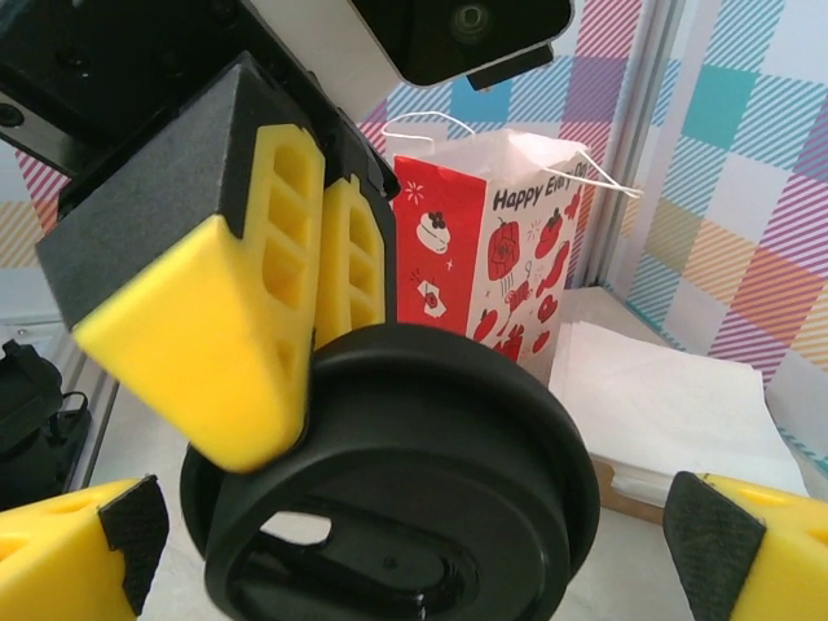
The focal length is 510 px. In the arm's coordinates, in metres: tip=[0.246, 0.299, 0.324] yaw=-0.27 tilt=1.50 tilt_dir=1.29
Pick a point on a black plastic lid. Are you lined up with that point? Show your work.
Black plastic lid: at (401, 479)
Going straight down, the gripper lands at: (416, 503)
Gap right in the image ≈ -0.003 m
Gap up in the image ≈ -0.003 m
Image right, in the arm's axes = (cos(yaw), sin(yaw)) = (cos(-0.27), sin(-0.27)) = (0.964, -0.267)
Image up, in the arm's axes = (-sin(yaw), cos(yaw)) = (0.267, 0.964)
Move = gap right * image right + gap up * image up = -0.003 * (0.964, -0.267) + (-0.003) * (0.267, 0.964) = (-0.004, -0.002) m
Goal = tip + move = (0.246, 0.299) + (-0.004, -0.002) = (0.242, 0.297) m
Distance to move = sqrt((-0.004)^2 + (-0.002)^2) = 0.004 m
Lined up (within 0.02 m)? 0.004 < 0.02, so yes
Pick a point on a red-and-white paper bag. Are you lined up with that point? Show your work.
Red-and-white paper bag: at (498, 272)
Going straight down, the gripper lands at: (416, 503)
Gap right in the image ≈ 0.094 m
Gap up in the image ≈ 0.380 m
Image right, in the arm's axes = (cos(yaw), sin(yaw)) = (cos(-0.27), sin(-0.27)) = (0.964, -0.267)
Image up, in the arm's axes = (-sin(yaw), cos(yaw)) = (0.267, 0.964)
Move = gap right * image right + gap up * image up = 0.094 * (0.964, -0.267) + 0.380 * (0.267, 0.964) = (0.192, 0.341) m
Goal = tip + move = (0.246, 0.299) + (0.192, 0.341) = (0.438, 0.640) m
Distance to move = sqrt(0.192^2 + 0.341^2) = 0.391 m
Lined up (within 0.02 m)? 0.391 >= 0.02, so no
